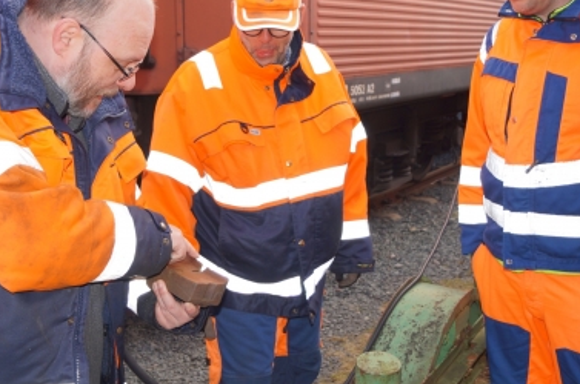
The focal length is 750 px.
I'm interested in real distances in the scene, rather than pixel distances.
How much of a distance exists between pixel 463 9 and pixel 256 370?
523cm

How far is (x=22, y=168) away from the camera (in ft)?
4.42

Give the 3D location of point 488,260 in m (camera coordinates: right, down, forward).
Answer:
(0.69, 0.24, 2.69)

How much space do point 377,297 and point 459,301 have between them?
210 centimetres

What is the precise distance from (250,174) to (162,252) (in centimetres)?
95

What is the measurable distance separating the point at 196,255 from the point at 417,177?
6.43m

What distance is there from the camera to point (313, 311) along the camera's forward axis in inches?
105

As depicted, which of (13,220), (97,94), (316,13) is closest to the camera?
(13,220)

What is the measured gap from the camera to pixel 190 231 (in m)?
2.62

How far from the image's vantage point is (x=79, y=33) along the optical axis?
1.55 meters

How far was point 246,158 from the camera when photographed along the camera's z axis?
2517mm

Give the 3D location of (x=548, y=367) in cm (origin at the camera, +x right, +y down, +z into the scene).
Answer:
(86, 59, 261)

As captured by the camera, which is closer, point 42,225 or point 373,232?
point 42,225

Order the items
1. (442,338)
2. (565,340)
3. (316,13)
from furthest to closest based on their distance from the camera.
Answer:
(316,13) → (442,338) → (565,340)

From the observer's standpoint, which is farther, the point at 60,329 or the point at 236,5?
the point at 236,5

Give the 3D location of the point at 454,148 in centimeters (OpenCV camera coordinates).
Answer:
(189, -51, 880)

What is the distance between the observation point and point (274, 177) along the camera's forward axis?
8.31 feet

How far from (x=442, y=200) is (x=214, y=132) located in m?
5.87

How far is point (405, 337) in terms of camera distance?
2.95m

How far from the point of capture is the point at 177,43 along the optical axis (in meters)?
4.09

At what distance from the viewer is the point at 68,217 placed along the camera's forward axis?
54.5 inches

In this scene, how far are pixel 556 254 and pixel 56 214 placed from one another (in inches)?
65.4

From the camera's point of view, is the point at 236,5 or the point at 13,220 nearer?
the point at 13,220
